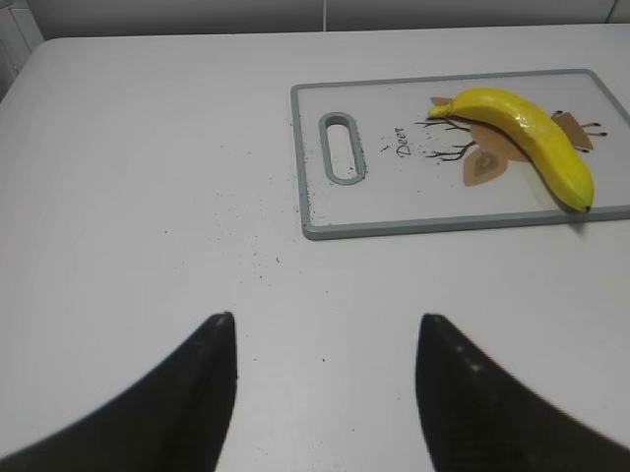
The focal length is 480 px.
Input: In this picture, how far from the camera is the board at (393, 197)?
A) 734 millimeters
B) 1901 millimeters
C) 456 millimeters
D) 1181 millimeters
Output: C
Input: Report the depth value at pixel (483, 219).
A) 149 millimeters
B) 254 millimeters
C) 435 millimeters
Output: C
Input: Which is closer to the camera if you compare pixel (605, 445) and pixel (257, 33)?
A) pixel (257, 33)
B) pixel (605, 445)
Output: B
